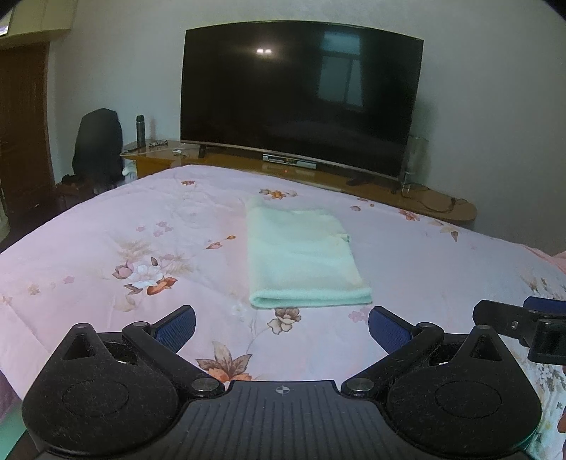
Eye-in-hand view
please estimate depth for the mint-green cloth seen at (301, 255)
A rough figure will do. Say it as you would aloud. Four hundred twenty-three millimetres
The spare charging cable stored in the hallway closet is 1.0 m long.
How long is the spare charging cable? 1.0 m
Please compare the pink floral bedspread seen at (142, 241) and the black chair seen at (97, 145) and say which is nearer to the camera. The pink floral bedspread
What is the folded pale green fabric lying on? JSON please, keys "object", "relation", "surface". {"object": "folded pale green fabric", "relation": "on", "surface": "floral bedspread"}
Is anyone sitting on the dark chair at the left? No, the chair is empty.
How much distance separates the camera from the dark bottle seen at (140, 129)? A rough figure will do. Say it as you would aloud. One thousand four hundred eighty-five millimetres
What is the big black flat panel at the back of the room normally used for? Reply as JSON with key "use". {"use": "watching video"}
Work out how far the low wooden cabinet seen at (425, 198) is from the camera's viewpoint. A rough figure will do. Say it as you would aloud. One thousand one hundred millimetres
